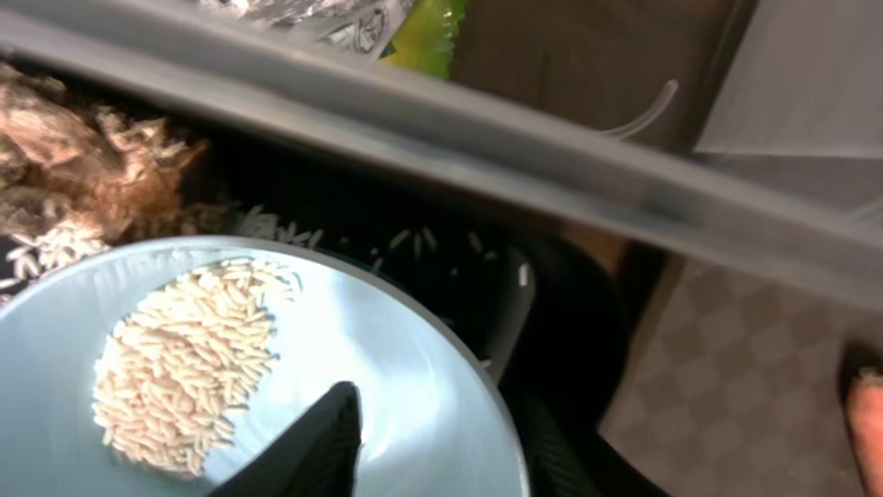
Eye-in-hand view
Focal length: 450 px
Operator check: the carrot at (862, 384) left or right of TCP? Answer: That's right.
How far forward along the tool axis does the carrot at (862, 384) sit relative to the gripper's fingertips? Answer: 1.2 inches more.
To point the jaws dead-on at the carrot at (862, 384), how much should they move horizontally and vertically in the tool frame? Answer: The gripper should go 5.0 inches to the right and 0.9 inches down.
